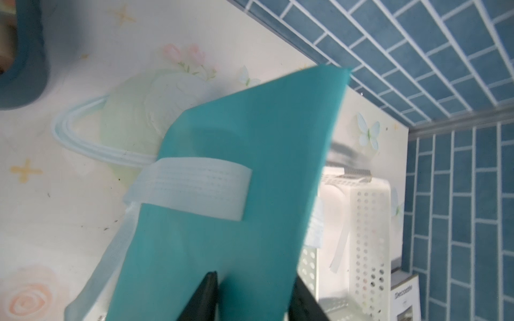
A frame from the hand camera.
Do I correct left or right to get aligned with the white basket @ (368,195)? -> right
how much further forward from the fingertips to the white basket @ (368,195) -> 26 centimetres
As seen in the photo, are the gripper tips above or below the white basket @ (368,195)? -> below
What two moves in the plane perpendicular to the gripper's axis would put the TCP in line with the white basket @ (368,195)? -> right 26 centimetres, down 13 centimetres
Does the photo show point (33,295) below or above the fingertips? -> below
